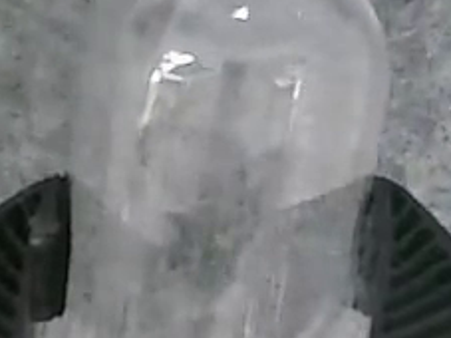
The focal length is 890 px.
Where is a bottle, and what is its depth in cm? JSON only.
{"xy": [169, 211], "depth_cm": 12.7}
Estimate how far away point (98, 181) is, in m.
0.13
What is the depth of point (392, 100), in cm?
15.3
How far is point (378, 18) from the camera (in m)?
0.15
